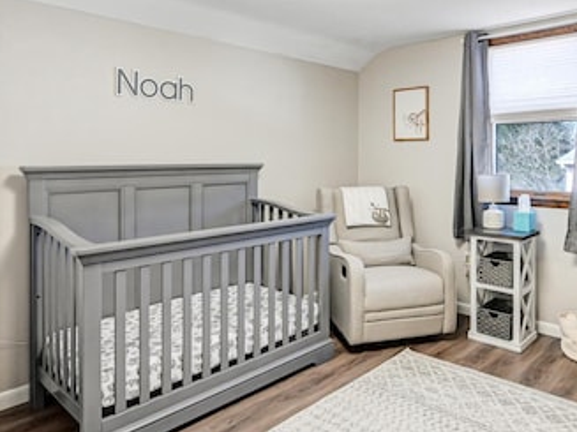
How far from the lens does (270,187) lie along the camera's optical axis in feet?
11.8

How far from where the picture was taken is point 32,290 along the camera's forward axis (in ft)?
8.53

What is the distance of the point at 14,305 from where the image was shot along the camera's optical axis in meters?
2.61

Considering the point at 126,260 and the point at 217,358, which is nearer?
the point at 126,260

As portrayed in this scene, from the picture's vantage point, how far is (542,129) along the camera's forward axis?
302 centimetres

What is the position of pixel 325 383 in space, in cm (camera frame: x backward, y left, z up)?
(-265, -23, -90)

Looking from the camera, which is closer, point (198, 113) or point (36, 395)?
point (36, 395)

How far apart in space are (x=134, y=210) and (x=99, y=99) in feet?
2.17

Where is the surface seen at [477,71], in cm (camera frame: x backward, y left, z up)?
(-315, -142, 109)

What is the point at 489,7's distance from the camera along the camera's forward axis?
8.68 ft

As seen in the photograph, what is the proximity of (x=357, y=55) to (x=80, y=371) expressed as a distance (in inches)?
121

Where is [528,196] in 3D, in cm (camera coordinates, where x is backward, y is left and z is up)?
(-300, -169, 14)

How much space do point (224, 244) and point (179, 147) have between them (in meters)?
1.00

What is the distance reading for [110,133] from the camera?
2771mm

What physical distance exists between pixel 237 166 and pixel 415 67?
1.74 metres

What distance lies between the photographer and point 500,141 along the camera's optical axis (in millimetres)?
3264

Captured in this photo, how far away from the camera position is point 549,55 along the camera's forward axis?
2885 mm

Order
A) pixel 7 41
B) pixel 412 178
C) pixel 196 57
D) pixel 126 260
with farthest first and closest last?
pixel 412 178 > pixel 196 57 > pixel 7 41 > pixel 126 260

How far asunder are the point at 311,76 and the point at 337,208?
1137 millimetres

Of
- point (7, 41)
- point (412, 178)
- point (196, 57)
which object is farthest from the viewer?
point (412, 178)

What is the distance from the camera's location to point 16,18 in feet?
7.88

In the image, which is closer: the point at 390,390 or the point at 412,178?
the point at 390,390

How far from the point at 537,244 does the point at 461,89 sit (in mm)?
1281
